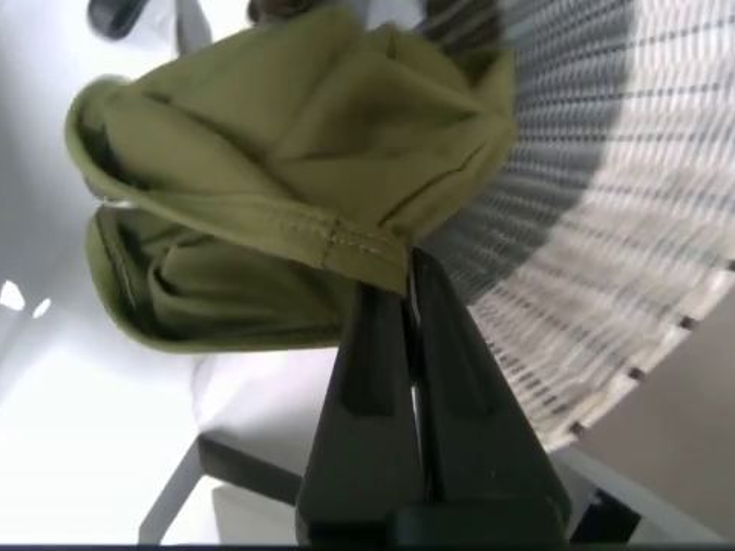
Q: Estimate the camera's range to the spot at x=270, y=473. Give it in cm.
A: 66.8
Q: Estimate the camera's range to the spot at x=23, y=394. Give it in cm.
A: 56.0
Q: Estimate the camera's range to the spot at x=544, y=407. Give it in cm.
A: 28.9
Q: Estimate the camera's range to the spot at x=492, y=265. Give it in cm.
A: 41.6
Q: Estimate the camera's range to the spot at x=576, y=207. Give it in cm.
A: 39.3
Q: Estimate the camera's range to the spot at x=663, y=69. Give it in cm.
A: 35.7
